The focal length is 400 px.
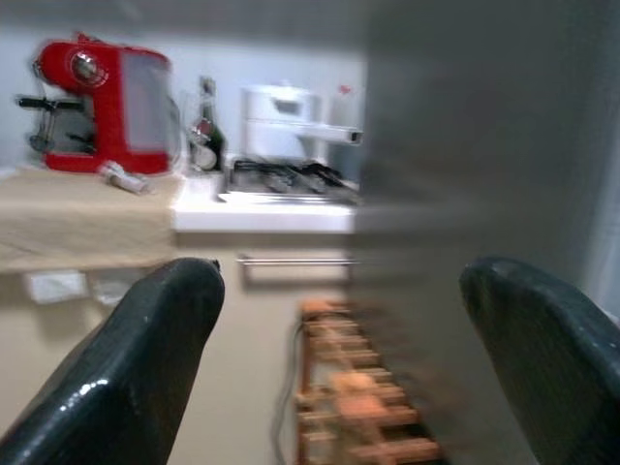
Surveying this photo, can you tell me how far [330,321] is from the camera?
66.5cm

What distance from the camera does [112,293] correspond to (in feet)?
1.976

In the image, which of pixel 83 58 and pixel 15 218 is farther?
pixel 83 58

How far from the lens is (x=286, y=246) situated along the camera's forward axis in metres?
0.671

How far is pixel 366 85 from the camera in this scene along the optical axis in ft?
1.916

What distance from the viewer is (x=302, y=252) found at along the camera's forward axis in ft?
2.235

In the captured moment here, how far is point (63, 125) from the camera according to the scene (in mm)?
1013

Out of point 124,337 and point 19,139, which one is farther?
point 19,139

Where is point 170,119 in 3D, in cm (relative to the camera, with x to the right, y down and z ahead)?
(-36.4, -28.9, 98.9)

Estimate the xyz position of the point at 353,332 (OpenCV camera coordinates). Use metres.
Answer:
(0.063, 0.162, 0.641)

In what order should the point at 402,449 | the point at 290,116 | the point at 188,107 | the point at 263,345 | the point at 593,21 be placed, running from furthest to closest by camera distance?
the point at 188,107 > the point at 290,116 > the point at 263,345 > the point at 402,449 > the point at 593,21

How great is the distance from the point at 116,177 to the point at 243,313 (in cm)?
35.4

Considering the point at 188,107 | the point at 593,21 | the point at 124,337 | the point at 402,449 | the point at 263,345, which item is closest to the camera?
the point at 124,337

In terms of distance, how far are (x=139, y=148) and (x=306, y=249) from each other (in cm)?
49.6

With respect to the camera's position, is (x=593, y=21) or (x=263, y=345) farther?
(x=263, y=345)

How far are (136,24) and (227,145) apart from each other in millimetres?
377

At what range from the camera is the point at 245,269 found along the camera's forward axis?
0.671 metres

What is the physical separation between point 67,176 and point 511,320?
0.936 metres

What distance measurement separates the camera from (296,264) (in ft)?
2.238

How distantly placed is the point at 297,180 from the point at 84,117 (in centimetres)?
63.1

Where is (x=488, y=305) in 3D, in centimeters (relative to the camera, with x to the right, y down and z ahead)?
(4.0, 1.7, 9.0)

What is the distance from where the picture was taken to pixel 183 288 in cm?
8.0
